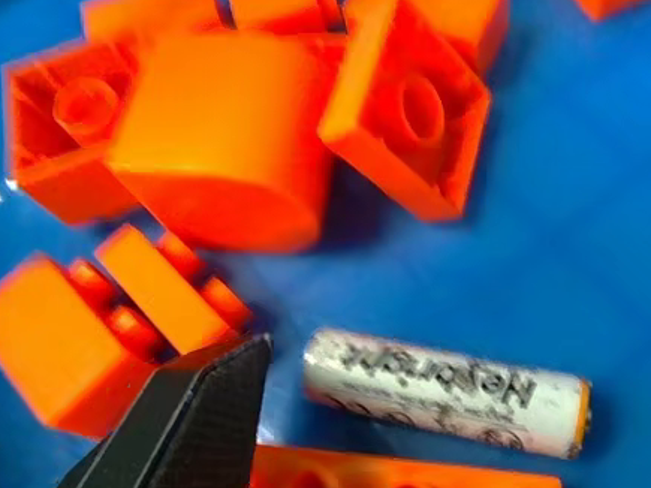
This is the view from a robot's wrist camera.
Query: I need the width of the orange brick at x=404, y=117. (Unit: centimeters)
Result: 3.3 centimeters
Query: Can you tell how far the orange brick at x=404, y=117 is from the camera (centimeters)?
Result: 11.0 centimeters
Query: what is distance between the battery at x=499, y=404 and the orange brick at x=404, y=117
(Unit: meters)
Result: 0.055 meters
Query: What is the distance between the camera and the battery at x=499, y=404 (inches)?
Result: 3.8 inches
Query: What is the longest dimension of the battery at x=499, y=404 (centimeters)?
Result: 4.8 centimeters
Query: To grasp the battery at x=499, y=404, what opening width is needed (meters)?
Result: 0.013 meters
